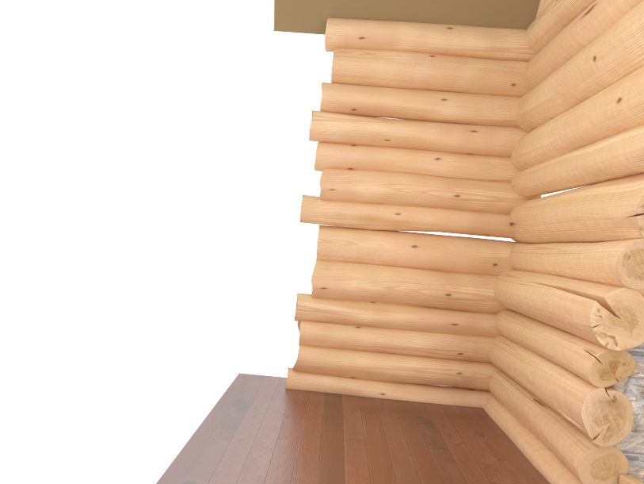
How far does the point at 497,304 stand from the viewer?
816 centimetres

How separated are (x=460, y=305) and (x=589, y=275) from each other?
104 inches

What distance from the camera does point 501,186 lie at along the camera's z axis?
8218 millimetres

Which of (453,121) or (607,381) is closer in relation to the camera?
(607,381)

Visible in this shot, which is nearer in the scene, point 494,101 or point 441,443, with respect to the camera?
point 441,443

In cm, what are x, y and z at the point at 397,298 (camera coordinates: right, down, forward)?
(88, 67, 824)

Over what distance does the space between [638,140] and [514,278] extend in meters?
2.93

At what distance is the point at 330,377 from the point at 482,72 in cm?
394

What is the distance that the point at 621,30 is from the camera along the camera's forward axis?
5.17m

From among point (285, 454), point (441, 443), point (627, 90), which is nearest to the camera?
point (627, 90)

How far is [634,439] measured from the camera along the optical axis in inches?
204

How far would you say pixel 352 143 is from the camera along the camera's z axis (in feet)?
27.2

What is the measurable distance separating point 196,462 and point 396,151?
441 cm

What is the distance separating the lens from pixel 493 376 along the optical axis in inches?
323

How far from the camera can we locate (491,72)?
26.7 feet

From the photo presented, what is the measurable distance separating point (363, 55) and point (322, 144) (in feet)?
3.71

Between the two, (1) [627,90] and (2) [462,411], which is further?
(2) [462,411]

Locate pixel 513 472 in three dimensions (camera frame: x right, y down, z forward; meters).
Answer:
(1.59, 1.91, 5.82)

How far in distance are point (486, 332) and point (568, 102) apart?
113 inches

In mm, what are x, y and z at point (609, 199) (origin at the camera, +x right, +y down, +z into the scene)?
(2154, -316, 5335)

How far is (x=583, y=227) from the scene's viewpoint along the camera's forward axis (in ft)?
19.3

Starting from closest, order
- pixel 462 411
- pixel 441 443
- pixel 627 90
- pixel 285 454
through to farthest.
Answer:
1. pixel 627 90
2. pixel 285 454
3. pixel 441 443
4. pixel 462 411

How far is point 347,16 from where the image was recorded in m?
8.27
